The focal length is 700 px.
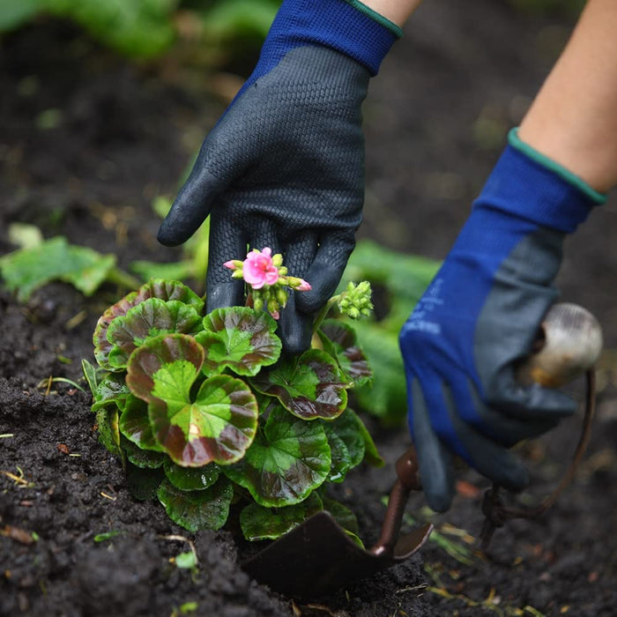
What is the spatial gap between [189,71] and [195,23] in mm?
315

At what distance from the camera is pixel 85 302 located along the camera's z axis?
279 centimetres

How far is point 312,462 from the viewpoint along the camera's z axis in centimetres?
186

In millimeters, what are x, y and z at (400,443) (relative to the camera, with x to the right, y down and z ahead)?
(401, 588, 3051)

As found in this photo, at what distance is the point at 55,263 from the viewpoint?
8.97 feet

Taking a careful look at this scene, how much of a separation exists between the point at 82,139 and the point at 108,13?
2.50ft

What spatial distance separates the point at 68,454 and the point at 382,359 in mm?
1419

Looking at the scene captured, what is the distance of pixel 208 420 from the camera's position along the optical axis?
5.73 feet

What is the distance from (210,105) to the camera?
4.75 m

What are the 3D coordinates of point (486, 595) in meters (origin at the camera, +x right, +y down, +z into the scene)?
(0.60, 0.96, 2.35)

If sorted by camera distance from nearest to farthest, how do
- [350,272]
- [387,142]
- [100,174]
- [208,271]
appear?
[208,271] < [350,272] < [100,174] < [387,142]

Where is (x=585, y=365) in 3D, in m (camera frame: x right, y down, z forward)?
(0.65, 0.13, 1.66)

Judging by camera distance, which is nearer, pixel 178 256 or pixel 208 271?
pixel 208 271

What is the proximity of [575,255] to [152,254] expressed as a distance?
286 centimetres

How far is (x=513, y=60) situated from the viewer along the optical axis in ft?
21.2

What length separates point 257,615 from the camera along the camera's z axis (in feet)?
5.50

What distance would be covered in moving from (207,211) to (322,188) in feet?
1.29

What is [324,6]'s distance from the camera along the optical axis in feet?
6.97

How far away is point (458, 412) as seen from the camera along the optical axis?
70.1 inches

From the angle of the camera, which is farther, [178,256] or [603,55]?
[178,256]

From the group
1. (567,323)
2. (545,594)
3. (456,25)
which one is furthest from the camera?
(456,25)

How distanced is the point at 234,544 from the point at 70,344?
1039mm

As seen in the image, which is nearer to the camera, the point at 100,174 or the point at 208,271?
the point at 208,271
